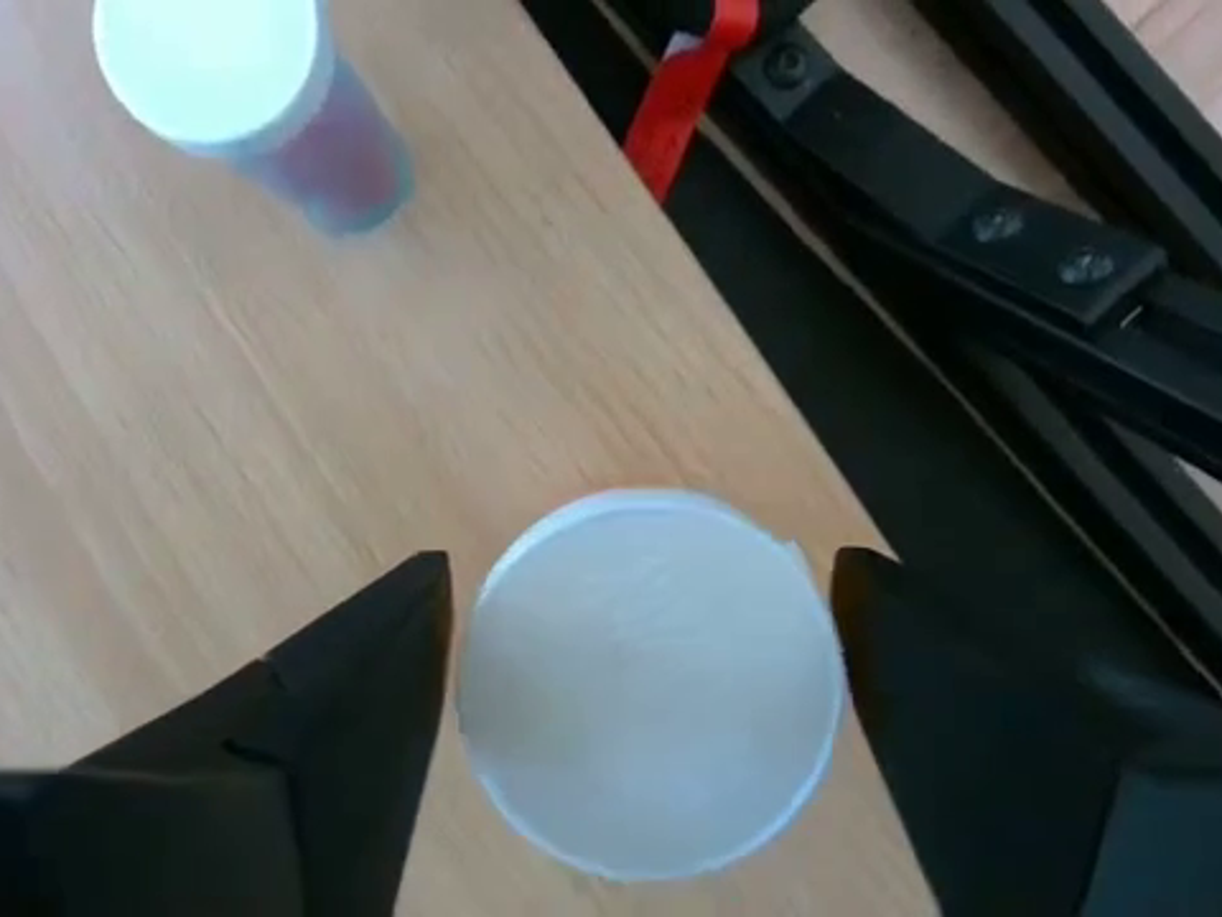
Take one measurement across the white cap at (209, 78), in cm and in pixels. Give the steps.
Physical size ~ 2.6 cm
Edges: (105, 78), (332, 78)
Size in the image = 332 - 105 = 227 px
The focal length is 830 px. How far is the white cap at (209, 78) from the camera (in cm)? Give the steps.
Depth = focal length * physical size / size in the image = 830 * 2.6 / 227 = 9.5 cm
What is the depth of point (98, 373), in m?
0.16
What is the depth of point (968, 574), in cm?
21.5
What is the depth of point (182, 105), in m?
0.10
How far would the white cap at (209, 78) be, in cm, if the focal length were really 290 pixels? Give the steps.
Depth = focal length * physical size / size in the image = 290 * 2.6 / 227 = 3.3 cm
